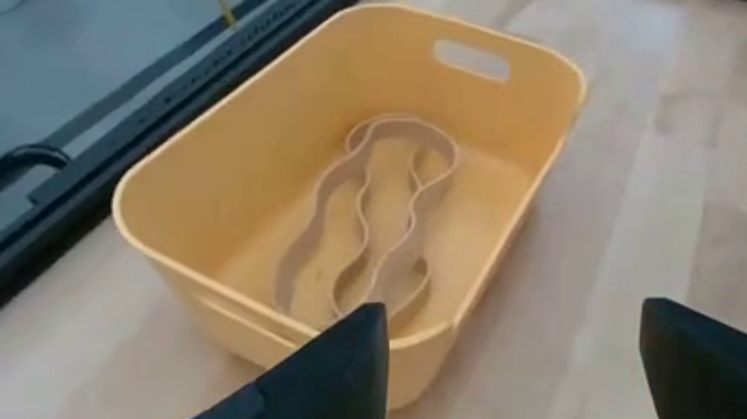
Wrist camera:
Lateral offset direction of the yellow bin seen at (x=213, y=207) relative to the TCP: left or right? Left
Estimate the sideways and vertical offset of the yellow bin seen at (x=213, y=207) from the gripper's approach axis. 12.3 cm left, then 3.9 cm down
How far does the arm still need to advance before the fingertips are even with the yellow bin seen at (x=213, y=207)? 17.1 cm
